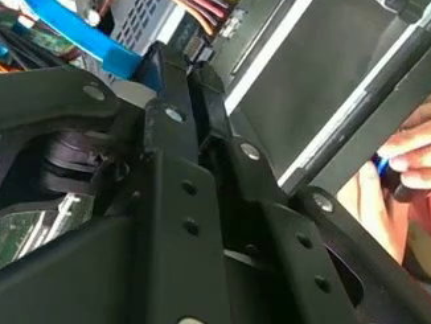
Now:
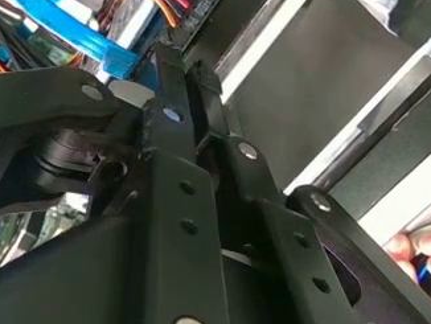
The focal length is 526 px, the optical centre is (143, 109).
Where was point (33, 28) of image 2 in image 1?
[29, 25]
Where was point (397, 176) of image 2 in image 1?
[397, 123]
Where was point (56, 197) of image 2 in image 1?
on the gripper
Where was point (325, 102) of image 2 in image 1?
[316, 58]
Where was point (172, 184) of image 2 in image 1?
on the gripper
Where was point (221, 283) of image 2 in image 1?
on the gripper
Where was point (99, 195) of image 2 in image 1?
on the gripper
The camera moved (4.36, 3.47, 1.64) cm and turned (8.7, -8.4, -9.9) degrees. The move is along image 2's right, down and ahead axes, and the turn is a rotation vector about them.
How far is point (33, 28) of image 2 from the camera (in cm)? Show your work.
Same point in image 1: (29, 25)
Lens distortion: small
With the camera's turn undone = (29, 25) rotated by (-8.7, 8.4, 9.9) degrees = (117, 95)
Shift in x = 117 - 33 = 84 px
Pixels from centre = 117 - 143 = -26 px
Depth = (focal length × move right - pixels from centre × move ahead) / shift = (526 × 4.36 - (-26) × 1.64) / 84 = (2293.36 - (-42.64)) / 84 = 2336 / 84 = 27.8 cm
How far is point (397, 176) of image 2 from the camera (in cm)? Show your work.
Same point in image 1: (397, 123)
Lens distortion: small
With the camera's turn undone = (397, 123) rotated by (-8.7, 8.4, 9.9) degrees = (493, 265)
Shift in x = 493 - 397 = 96 px
Pixels from centre = 493 - 143 = 350 px
Depth = (focal length × move right - pixels from centre × move ahead) / shift = (526 × 4.36 - 350 × 1.64) / 96 = (2293.36 - 574) / 96 = 1719.36 / 96 = 17.9 cm
